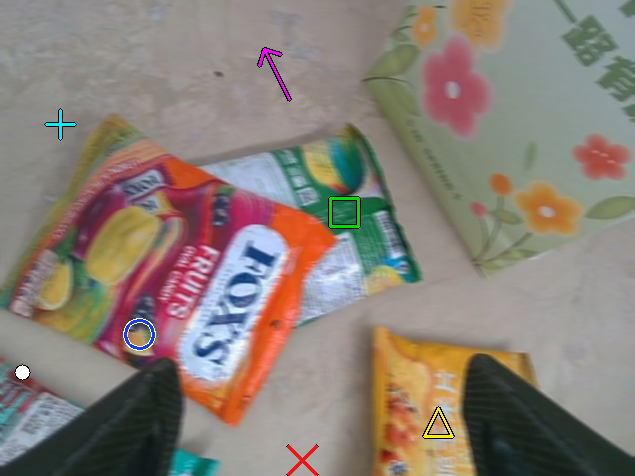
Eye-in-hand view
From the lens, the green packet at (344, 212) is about 12.6 inches away.
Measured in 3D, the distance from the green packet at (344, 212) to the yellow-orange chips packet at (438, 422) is 6.1 inches.
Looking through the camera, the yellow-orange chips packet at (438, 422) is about 12.2 inches away.
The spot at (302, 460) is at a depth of 11.6 inches.
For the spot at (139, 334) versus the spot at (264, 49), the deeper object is the spot at (264, 49).
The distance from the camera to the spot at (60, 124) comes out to 12.4 inches.
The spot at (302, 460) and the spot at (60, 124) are 11.1 inches apart.
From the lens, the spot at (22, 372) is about 10.3 inches away.
